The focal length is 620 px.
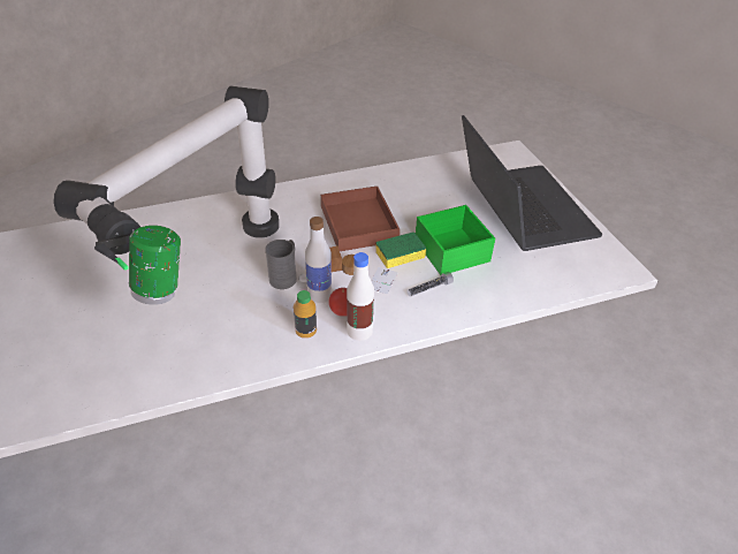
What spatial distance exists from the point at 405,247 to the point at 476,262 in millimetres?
187

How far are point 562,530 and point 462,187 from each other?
1.176 meters

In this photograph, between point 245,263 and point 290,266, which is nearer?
point 290,266

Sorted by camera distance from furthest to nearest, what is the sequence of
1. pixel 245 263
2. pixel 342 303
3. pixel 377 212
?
pixel 377 212 → pixel 245 263 → pixel 342 303

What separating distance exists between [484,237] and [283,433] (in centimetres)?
113.1

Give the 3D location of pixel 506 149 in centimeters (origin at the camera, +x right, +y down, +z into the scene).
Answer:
(45.1, -42.2, 206.5)

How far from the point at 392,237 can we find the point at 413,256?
0.080 meters

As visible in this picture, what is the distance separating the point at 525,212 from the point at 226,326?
0.902 meters

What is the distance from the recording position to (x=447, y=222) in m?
1.710

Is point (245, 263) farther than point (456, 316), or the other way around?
point (245, 263)

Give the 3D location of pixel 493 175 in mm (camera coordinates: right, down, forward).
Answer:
(335, -273, 1686)

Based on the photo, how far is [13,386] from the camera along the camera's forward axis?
4.350 ft

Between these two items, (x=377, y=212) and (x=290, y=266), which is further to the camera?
(x=377, y=212)

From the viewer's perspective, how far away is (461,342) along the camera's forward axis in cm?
264.6

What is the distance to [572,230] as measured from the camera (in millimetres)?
1738

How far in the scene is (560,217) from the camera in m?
1.783

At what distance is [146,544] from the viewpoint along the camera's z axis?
1.991m

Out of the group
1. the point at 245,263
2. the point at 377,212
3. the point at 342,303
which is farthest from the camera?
the point at 377,212

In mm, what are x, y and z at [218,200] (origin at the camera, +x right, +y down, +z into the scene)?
(-440, -222, 1822)

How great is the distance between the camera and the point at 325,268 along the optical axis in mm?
1460

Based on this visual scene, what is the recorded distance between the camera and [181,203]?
1810 millimetres

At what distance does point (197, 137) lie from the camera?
1.376 m

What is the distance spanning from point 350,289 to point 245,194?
0.460 meters
